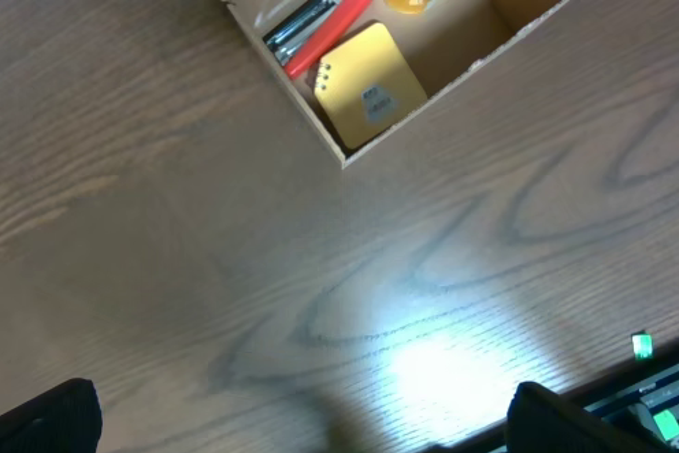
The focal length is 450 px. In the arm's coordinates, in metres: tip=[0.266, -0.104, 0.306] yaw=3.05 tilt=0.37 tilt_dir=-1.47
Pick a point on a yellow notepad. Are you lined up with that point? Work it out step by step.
Yellow notepad: pixel (370, 93)
Where the gripper would land: (322, 252)
Offset right in the picture ≈ 0.038 m
Offset up in the picture ≈ 0.137 m
Picture right, in the arm's axes = (cos(yaw), sin(yaw)) = (cos(3.05), sin(3.05)) = (-0.996, 0.091)
Picture up, in the arm's axes = (-sin(yaw), cos(yaw)) = (-0.091, -0.996)
Move = offset right · picture right + offset up · picture up = 0.038 · (-0.996, 0.091) + 0.137 · (-0.091, -0.996) = (-0.050, -0.133) m
Goal = tip + move = (0.266, -0.104) + (-0.050, -0.133) = (0.216, -0.237) m
Distance to move = √((-0.050)² + (-0.133)²) = 0.142 m
Lined up (within 0.02 m)? 0.142 ≥ 0.02, so no
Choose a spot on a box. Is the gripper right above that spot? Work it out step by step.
Box: pixel (455, 36)
Where the gripper would land: (322, 252)
Offset right in the picture ≈ 0.109 m
Offset up in the picture ≈ 0.188 m
Picture right, in the arm's axes = (cos(yaw), sin(yaw)) = (cos(3.05), sin(3.05)) = (-0.996, 0.091)
Picture up, in the arm's axes = (-sin(yaw), cos(yaw)) = (-0.091, -0.996)
Move = offset right · picture right + offset up · picture up = 0.109 · (-0.996, 0.091) + 0.188 · (-0.091, -0.996) = (-0.126, -0.177) m
Goal = tip + move = (0.266, -0.104) + (-0.126, -0.177) = (0.140, -0.281) m
Distance to move = √((-0.126)² + (-0.177)²) = 0.217 m
Lined up (within 0.02 m)? 0.217 ≥ 0.02, so no
